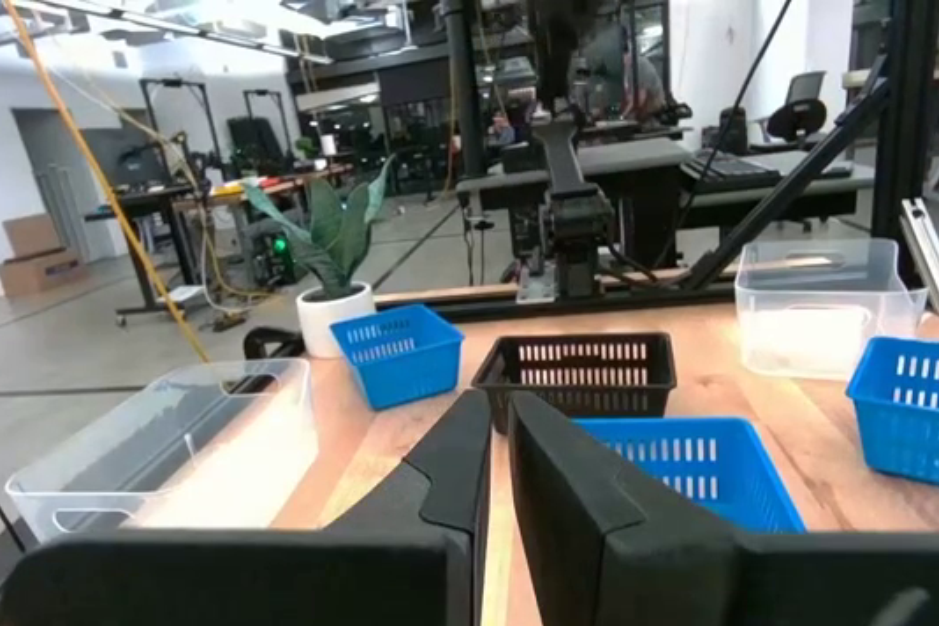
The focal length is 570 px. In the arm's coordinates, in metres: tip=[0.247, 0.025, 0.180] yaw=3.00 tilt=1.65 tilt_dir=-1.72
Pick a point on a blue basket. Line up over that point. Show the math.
Blue basket: at (393, 361)
Spot straight below the gripper: below the image
Offset right in the image ≈ -0.077 m
Offset up in the image ≈ 0.403 m
Image right, in the arm's axes = (cos(yaw), sin(yaw)) = (cos(3.00), sin(3.00)) = (-0.990, 0.141)
Image up, in the arm's axes = (-sin(yaw), cos(yaw)) = (-0.141, -0.990)
Move = offset right × image right + offset up × image up = -0.077 × (-0.990, 0.141) + 0.403 × (-0.141, -0.990) = (0.019, -0.410) m
Goal = tip + move = (0.247, 0.025) + (0.019, -0.410) = (0.266, -0.385) m
Distance to move = √(0.019² + (-0.410)²) = 0.410 m
Lined up to begin with (within 0.02 m)? 0.410 ≥ 0.02, so no
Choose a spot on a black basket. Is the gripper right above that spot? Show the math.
Black basket: at (623, 370)
Spot straight below the gripper: below the image
Offset right in the image ≈ 0.130 m
Offset up in the image ≈ 0.383 m
Image right, in the arm's axes = (cos(yaw), sin(yaw)) = (cos(3.00), sin(3.00)) = (-0.990, 0.141)
Image up, in the arm's axes = (-sin(yaw), cos(yaw)) = (-0.141, -0.990)
Move = offset right × image right + offset up × image up = 0.130 × (-0.990, 0.141) + 0.383 × (-0.141, -0.990) = (-0.183, -0.361) m
Goal = tip + move = (0.247, 0.025) + (-0.183, -0.361) = (0.064, -0.336) m
Distance to move = √((-0.183)² + (-0.361)²) = 0.405 m
Lined up (within 0.02 m)? 0.405 ≥ 0.02, so no
